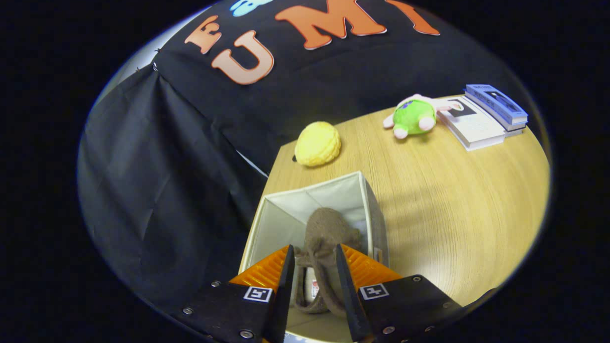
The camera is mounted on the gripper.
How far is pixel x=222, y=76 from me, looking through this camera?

0.620 m.

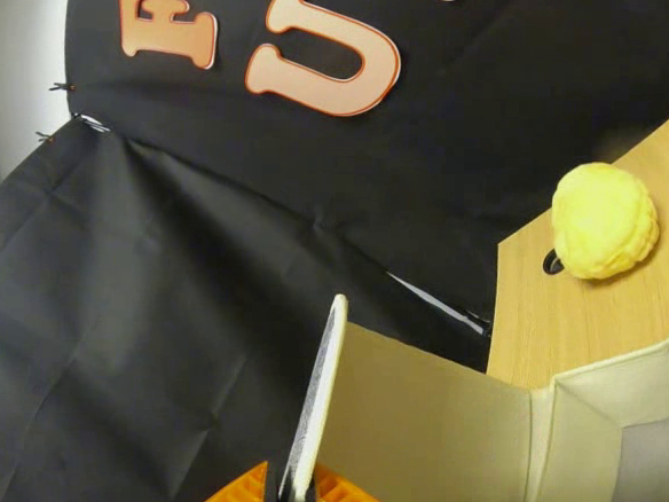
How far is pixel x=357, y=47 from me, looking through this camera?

0.621 m.

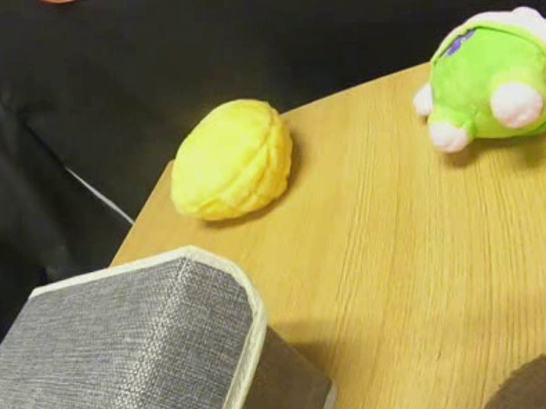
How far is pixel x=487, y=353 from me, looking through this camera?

0.260 m.

